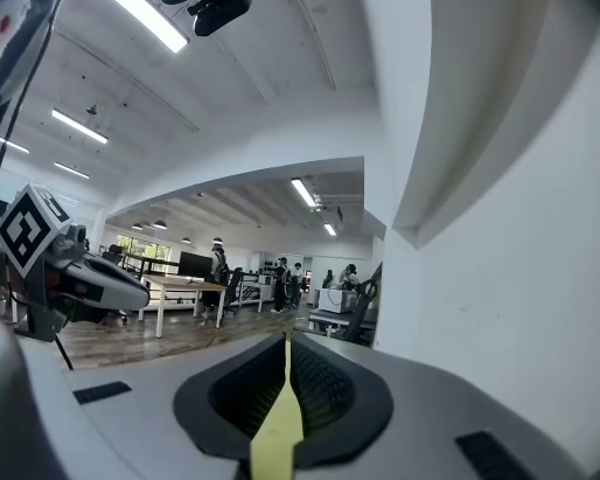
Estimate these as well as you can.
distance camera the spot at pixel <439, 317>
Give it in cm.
55 centimeters
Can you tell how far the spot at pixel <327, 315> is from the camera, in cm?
176 centimeters
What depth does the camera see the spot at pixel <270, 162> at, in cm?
172 centimeters
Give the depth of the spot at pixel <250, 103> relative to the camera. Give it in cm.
214 centimeters
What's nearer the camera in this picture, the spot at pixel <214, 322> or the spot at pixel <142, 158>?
the spot at pixel <214, 322>
